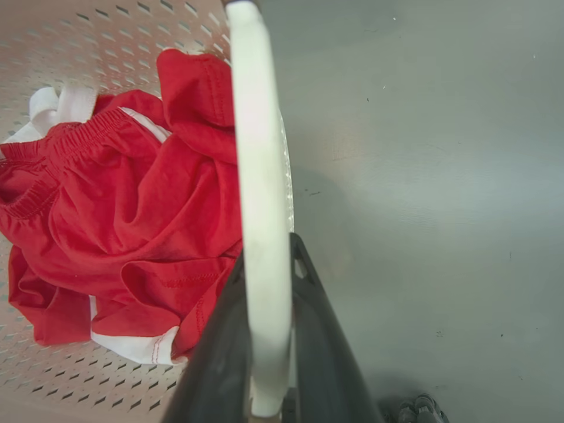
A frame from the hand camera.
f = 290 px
[request] Next: pixel (383,153) or pixel (83,96), which is closer to the camera?
[reply] Pixel (83,96).
[request] Next: pixel (90,250) or pixel (420,170), which is closer to the camera?
[reply] Pixel (90,250).
[request] Distance of pixel (447,343) from camera < 500 mm? Yes or no?
[reply] Yes.
[request] How far into the scene is pixel (555,93), counting from the camera?
[reply] 322 mm.
[request] Depth estimate for pixel (342,164), please.
[reply] 394 mm.
